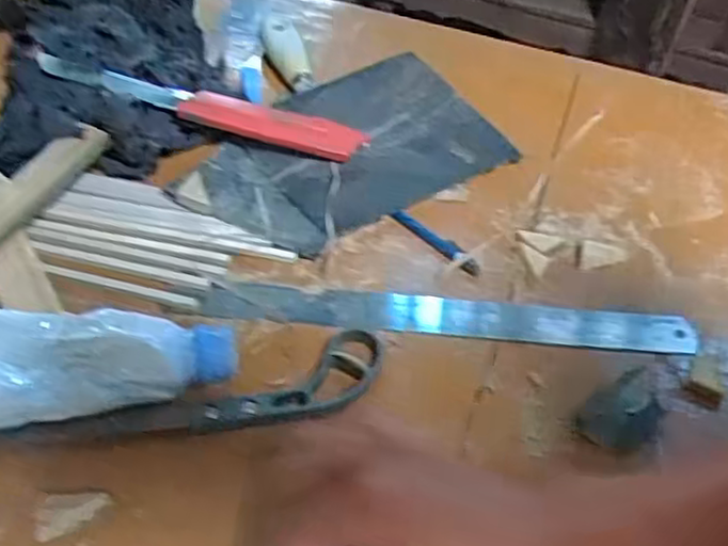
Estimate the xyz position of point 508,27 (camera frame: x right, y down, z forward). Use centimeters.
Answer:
(37.2, -63.2, 199.4)

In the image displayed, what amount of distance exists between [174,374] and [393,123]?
0.908 feet

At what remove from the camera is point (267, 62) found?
63.4 cm

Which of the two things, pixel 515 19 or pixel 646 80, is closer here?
pixel 646 80

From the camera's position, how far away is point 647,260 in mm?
531

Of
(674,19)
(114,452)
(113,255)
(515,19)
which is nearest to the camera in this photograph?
(114,452)

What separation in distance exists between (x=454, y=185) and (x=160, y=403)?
261 millimetres

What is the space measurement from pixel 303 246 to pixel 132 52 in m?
0.211

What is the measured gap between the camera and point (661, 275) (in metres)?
0.523

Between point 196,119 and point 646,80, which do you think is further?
point 646,80

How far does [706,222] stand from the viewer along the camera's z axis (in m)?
0.561

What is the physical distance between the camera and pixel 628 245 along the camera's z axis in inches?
21.14

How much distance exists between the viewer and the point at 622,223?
553mm

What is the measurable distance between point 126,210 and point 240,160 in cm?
9.1

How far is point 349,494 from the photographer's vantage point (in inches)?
11.89

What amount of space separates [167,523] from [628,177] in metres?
0.413

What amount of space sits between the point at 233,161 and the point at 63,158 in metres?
0.113

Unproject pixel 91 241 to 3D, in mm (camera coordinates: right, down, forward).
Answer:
(-171, -20, 487)

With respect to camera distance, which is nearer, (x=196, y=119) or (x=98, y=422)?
(x=98, y=422)

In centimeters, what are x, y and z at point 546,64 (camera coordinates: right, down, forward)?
(15.9, -18.2, 67.8)

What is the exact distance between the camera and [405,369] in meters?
0.454

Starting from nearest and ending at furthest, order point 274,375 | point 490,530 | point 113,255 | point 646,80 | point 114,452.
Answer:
point 490,530 → point 114,452 → point 274,375 → point 113,255 → point 646,80

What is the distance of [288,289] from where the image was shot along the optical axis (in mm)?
485
